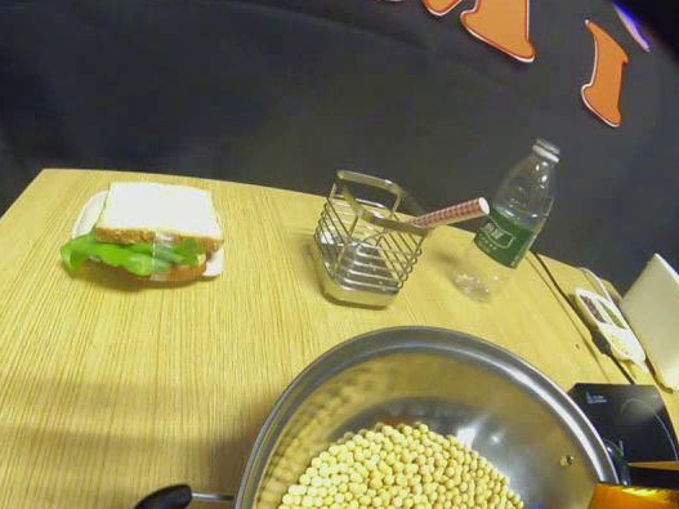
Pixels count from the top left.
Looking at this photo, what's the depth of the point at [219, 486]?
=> 17.1 cm.
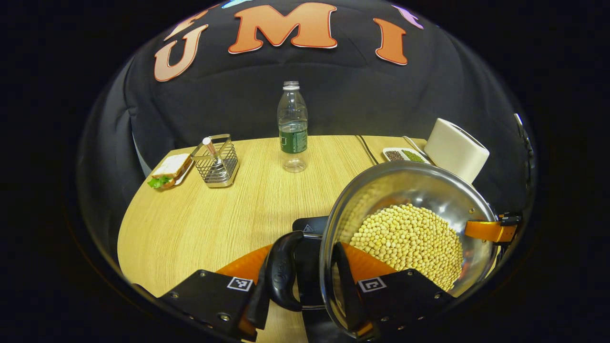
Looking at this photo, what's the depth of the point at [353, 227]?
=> 16.4 cm.
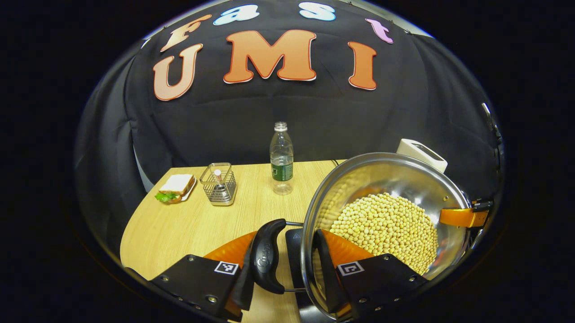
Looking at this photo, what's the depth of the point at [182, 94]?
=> 41.8 cm.
